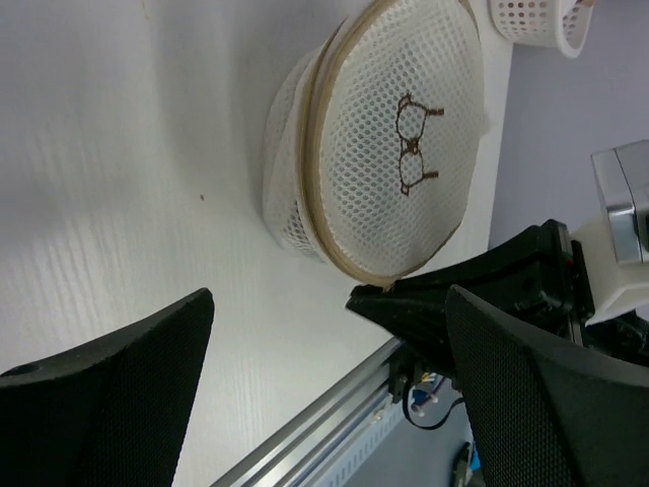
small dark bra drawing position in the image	(411,147)
